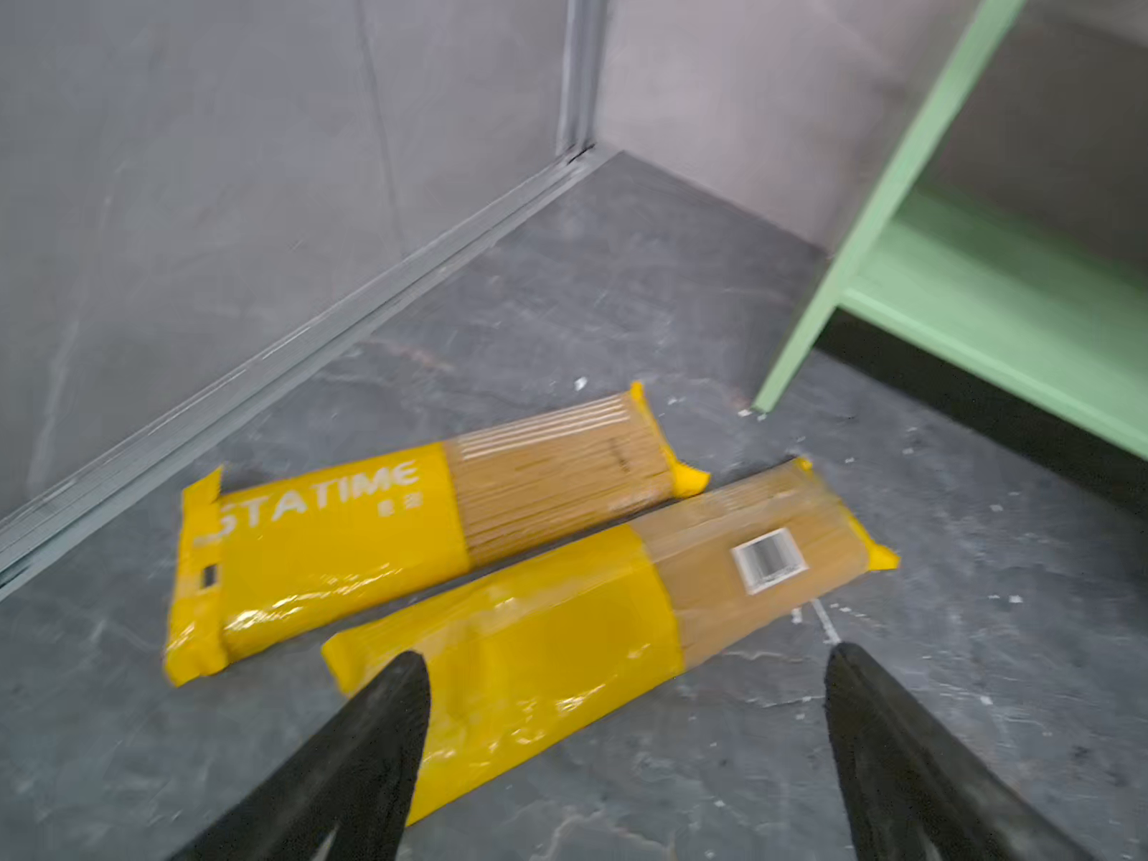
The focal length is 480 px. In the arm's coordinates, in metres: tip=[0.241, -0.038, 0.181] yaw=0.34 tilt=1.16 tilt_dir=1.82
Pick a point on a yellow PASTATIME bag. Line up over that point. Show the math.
Yellow PASTATIME bag: at (551, 641)
Where the gripper would land: (549, 769)
Offset right in the image ≈ -0.006 m
Offset up in the image ≈ 0.044 m
Image right, in the arm's axes = (cos(yaw), sin(yaw)) = (cos(0.34), sin(0.34)) = (0.943, 0.333)
Image up, in the arm's axes = (-sin(yaw), cos(yaw)) = (-0.333, 0.943)
Move = offset right × image right + offset up × image up = -0.006 × (0.943, 0.333) + 0.044 × (-0.333, 0.943) = (-0.020, 0.039) m
Target = tip + move = (0.241, -0.038) + (-0.020, 0.039) = (0.221, 0.001) m
Distance to move = √((-0.020)² + 0.039²) = 0.044 m
Already lined up (within 0.02 m)? 0.044 ≥ 0.02, so no
